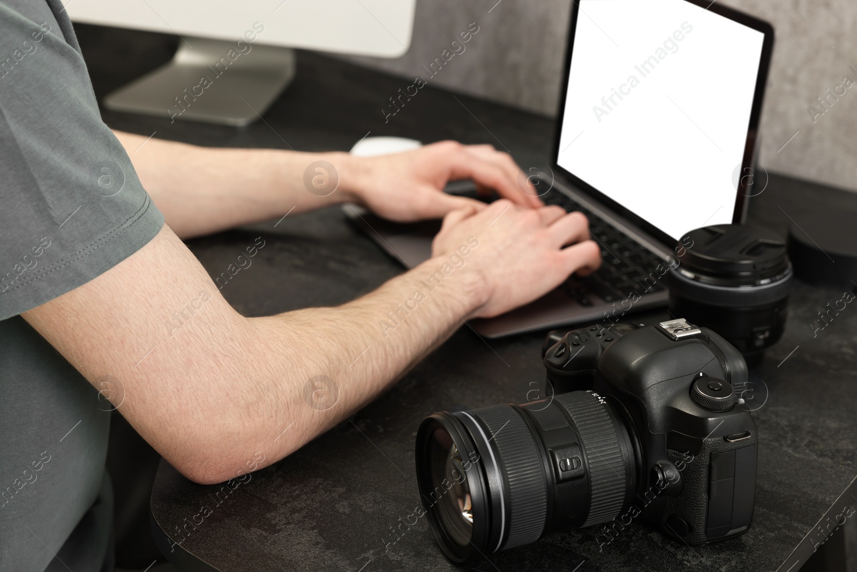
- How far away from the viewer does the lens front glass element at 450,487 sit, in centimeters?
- approx. 61.9cm
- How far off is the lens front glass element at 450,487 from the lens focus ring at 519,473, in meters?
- approx. 0.044m
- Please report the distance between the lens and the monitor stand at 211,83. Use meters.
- approx. 1.255m
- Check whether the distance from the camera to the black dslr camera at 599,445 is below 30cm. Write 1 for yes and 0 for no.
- 0
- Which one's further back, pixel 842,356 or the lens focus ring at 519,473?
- pixel 842,356
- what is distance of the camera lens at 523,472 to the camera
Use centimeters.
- approx. 59.6cm
